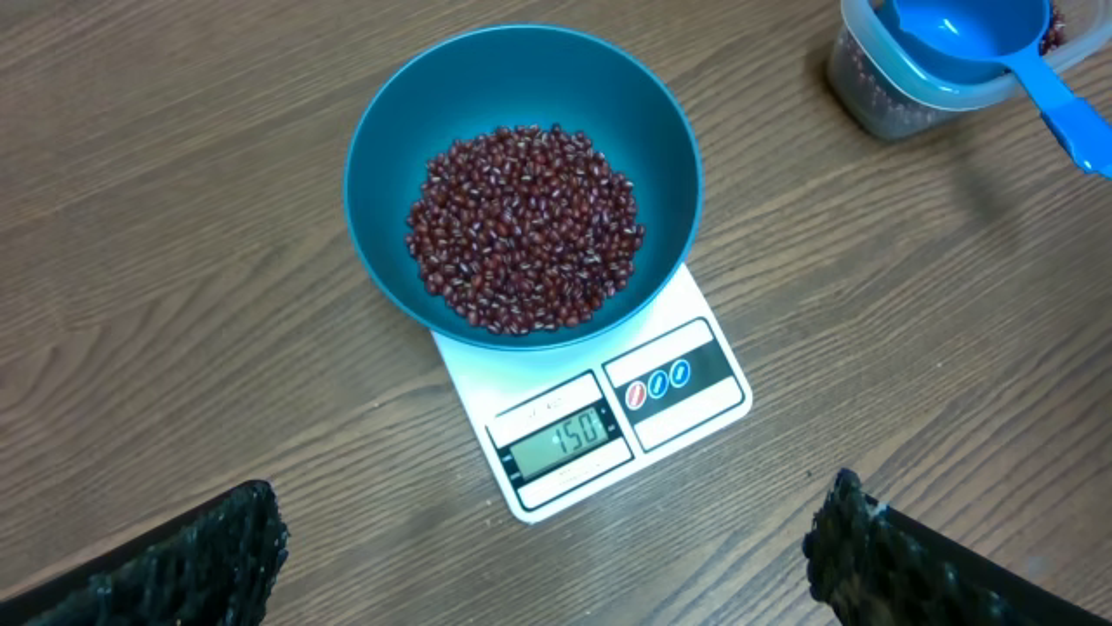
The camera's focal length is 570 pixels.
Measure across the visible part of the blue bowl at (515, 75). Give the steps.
Actual span ≈ 16.8 cm
Edges: (344, 186), (701, 186)
Apparent span = 701 − 344 = 357 px
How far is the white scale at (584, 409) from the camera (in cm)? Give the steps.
Actual span ≈ 15.3 cm
Edges: (476, 432), (717, 323)
Apparent span = √((717 − 476)² + (432 − 323)²) = 265 px
Depth = focal length × actual span ÷ apparent span = 570 × 15.3 ÷ 265 = 32.9 cm
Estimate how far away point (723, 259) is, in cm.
36.6
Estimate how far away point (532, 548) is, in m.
0.32
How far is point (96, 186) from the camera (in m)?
0.37
